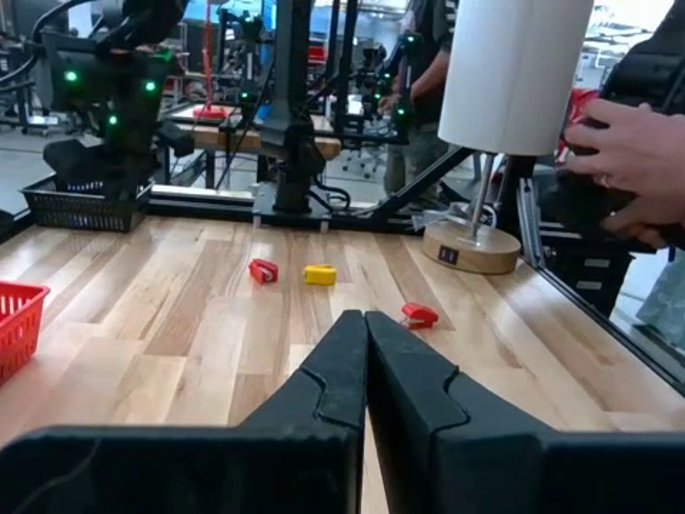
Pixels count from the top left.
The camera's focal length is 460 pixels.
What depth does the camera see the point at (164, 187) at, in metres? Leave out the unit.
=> 0.790
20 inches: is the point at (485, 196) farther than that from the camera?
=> yes
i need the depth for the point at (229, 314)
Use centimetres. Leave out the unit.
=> 47.4
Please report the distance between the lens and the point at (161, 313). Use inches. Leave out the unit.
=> 18.1
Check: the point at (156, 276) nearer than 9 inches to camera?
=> no
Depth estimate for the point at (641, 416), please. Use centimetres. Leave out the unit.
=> 39.3
